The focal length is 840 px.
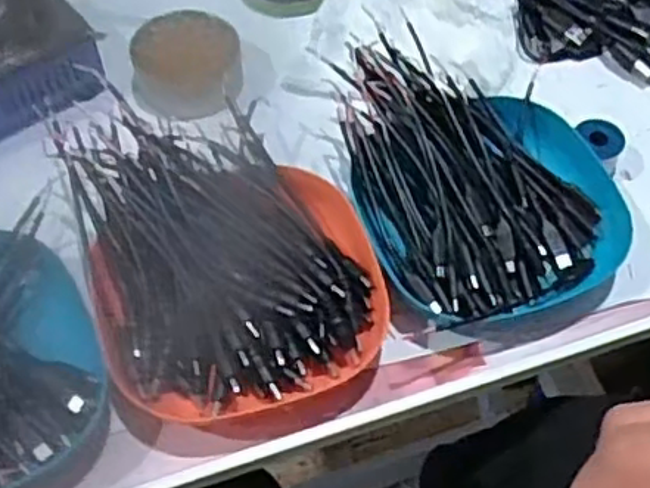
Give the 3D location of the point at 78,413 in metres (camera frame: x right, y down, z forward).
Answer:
(-0.114, 0.079, 0.398)

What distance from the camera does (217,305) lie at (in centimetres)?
41.1

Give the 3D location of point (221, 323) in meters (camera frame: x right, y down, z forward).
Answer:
(-0.049, 0.038, 0.408)

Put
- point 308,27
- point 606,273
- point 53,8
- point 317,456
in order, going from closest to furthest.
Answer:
point 606,273
point 53,8
point 308,27
point 317,456

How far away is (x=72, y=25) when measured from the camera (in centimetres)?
51.1

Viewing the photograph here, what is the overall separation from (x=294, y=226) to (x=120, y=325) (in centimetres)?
9.8

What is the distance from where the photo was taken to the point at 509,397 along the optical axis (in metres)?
0.871

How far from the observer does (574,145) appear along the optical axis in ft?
1.577

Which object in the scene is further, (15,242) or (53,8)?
(53,8)

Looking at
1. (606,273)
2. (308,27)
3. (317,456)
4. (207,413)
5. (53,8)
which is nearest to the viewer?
(207,413)

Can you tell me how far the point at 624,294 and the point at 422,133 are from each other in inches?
5.56

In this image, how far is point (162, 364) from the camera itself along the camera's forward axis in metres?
0.415

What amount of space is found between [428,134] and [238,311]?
14.5 centimetres

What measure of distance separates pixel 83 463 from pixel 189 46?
255 mm

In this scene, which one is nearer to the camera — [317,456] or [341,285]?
[341,285]

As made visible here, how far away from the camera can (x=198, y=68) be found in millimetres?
514

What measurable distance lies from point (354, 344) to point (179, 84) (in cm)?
19.6

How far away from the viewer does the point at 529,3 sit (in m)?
0.560

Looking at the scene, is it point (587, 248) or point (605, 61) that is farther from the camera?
point (605, 61)

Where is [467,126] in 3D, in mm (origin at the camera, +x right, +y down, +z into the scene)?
(80, -65, 470)

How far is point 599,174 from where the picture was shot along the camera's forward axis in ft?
1.532

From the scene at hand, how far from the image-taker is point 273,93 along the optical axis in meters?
0.534

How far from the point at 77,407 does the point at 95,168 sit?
122 mm
